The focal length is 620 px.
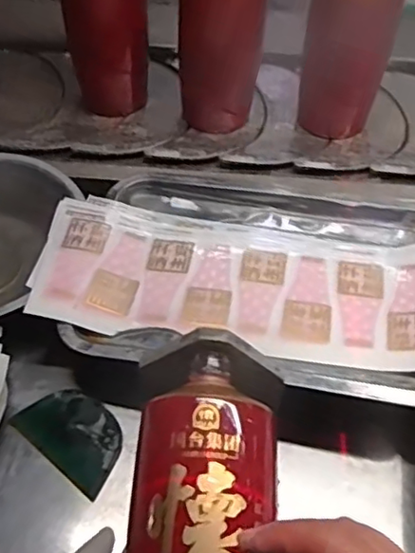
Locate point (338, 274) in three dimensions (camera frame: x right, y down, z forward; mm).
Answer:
(110, -1, 528)

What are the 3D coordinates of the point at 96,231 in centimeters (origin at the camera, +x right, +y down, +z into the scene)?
(-9.8, -3.9, 54.8)

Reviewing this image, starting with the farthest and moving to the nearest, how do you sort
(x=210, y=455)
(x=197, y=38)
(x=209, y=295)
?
1. (x=197, y=38)
2. (x=209, y=295)
3. (x=210, y=455)

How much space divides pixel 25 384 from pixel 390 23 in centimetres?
47.1

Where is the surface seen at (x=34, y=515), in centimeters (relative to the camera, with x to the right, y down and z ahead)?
(-12.6, 17.5, 44.3)

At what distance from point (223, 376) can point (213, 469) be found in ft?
0.256

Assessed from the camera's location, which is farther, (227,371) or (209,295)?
(209,295)

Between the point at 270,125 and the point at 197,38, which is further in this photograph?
the point at 270,125

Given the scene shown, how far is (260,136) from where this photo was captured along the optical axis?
2.260ft

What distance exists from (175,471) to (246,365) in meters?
0.099

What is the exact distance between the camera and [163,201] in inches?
23.08

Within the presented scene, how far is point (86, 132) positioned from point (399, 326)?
0.398m

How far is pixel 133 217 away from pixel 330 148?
24.1cm

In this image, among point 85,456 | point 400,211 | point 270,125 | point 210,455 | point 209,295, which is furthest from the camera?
point 270,125

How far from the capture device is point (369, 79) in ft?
2.106

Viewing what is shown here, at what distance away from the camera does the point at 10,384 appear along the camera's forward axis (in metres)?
0.506

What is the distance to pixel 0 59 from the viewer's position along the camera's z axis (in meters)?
0.770

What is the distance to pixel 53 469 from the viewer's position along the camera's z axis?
45.8 cm

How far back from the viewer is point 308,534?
23.8 cm

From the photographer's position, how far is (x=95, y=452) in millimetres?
463

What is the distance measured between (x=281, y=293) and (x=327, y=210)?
0.384 feet

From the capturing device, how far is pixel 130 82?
696 mm
